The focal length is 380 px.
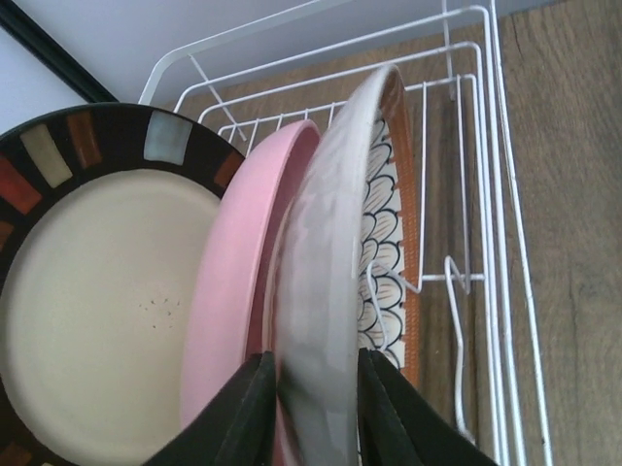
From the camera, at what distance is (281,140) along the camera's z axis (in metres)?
0.136

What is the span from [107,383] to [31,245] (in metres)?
0.074

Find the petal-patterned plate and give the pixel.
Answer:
(387, 228)

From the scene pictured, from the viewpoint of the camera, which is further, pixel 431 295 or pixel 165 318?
pixel 431 295

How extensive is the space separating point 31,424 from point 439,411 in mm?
217

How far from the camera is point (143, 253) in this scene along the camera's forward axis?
0.208 m

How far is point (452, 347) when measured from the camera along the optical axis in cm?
25.6

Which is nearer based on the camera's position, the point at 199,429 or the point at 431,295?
the point at 199,429

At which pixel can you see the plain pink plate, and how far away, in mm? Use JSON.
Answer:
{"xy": [238, 272], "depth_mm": 109}

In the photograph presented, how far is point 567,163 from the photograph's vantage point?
283mm

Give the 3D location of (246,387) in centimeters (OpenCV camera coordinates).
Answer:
(-1.3, 2.9, 7.3)

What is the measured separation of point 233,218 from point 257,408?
2.56 inches

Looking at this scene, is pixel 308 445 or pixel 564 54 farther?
pixel 564 54

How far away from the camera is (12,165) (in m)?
0.151

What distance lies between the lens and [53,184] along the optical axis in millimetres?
168

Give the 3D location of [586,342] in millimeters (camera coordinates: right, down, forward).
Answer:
(164, 64, 228)

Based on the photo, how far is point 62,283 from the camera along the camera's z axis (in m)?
0.173

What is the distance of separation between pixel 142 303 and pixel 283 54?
1.462ft

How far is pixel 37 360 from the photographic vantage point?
15.9 cm

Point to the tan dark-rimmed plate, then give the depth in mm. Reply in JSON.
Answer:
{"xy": [97, 311], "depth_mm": 185}
